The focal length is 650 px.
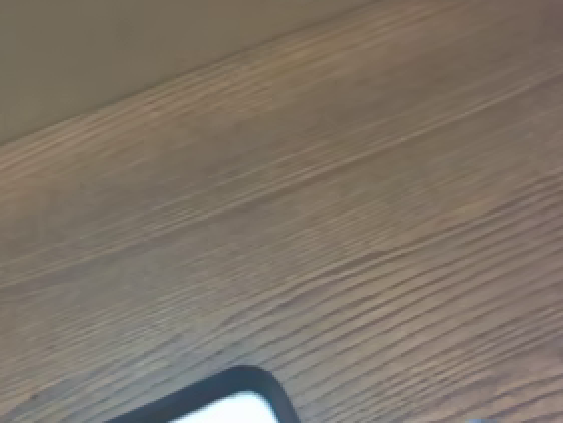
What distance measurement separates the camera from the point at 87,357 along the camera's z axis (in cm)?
48.0

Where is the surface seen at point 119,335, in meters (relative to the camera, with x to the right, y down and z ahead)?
(-0.126, 0.097, 0.491)

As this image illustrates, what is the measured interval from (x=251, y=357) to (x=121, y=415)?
104 mm

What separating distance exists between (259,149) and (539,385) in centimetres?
28.2

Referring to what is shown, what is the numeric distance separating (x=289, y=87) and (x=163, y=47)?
127 mm

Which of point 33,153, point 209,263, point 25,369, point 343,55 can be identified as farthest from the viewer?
point 343,55

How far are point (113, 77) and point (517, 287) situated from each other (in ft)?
1.271

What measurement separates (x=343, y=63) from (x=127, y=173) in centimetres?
23.7

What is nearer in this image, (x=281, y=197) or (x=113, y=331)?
(x=113, y=331)

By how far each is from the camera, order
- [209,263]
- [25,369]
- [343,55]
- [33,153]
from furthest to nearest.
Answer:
[343,55] > [33,153] > [209,263] > [25,369]

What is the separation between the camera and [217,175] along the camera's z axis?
580 mm

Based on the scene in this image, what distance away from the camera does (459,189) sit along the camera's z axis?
1.881 feet

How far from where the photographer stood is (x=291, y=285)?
519 mm

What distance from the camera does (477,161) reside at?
58.9 centimetres

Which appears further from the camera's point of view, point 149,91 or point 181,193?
point 149,91

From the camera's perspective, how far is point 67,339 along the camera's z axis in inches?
19.19

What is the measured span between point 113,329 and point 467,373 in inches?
10.09

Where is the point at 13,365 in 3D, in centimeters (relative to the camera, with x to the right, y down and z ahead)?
(-20.7, 12.1, 47.4)

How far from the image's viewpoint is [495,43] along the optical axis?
66.9 centimetres

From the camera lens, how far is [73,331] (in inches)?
19.37

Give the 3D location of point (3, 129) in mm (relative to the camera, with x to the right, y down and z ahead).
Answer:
(-266, -80, 586)

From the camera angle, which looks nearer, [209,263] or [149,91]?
[209,263]

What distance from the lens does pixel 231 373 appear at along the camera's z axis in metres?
0.470
